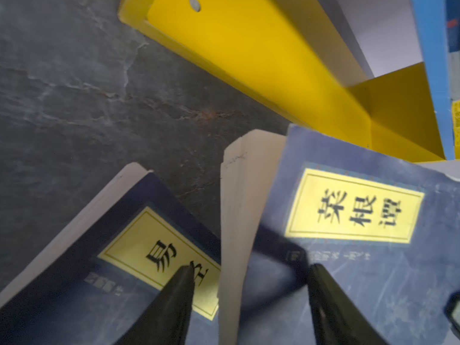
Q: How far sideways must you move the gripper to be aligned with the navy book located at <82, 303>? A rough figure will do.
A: Left: 8 cm.
